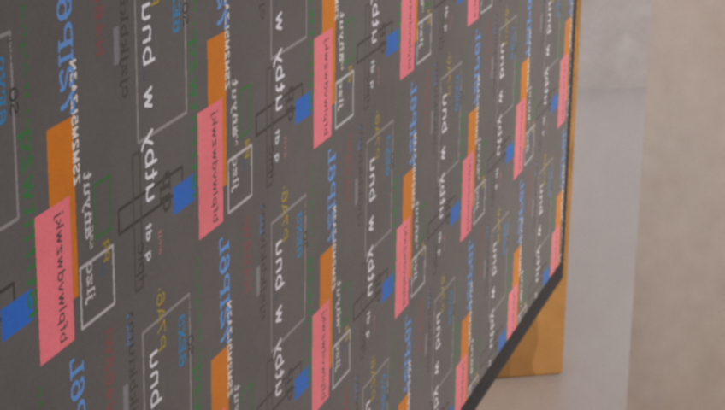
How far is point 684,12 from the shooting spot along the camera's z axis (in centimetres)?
128.7

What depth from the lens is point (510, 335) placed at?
2.603 ft

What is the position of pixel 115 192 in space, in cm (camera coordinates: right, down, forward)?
(-5.2, -0.3, 39.9)

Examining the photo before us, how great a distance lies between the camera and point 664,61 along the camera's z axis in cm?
132.7

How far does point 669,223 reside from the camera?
133.4cm

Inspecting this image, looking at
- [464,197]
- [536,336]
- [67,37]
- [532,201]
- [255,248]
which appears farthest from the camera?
[536,336]

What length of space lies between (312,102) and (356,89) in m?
0.039

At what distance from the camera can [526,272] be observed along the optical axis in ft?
2.646

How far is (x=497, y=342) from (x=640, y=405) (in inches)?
26.35

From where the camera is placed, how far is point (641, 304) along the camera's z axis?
1.399 metres

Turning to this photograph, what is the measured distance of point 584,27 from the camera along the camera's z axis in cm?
481.5

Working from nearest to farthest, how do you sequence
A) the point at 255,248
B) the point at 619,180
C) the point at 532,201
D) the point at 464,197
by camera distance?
the point at 255,248, the point at 464,197, the point at 532,201, the point at 619,180

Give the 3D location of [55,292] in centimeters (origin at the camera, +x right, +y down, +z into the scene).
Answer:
(-6.1, 1.7, 37.8)

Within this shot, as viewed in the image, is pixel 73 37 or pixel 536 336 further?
pixel 536 336

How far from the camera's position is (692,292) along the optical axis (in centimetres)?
129.9

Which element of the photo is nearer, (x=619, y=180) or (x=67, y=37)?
(x=67, y=37)

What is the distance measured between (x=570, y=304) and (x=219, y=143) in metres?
3.000

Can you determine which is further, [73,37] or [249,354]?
[249,354]

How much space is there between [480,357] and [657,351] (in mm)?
654

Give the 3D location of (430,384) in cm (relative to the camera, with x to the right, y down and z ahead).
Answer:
(2.4, 6.4, 67.2)

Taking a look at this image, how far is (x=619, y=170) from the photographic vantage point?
420.1 cm

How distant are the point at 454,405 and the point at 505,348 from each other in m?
0.083

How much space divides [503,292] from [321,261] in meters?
0.242
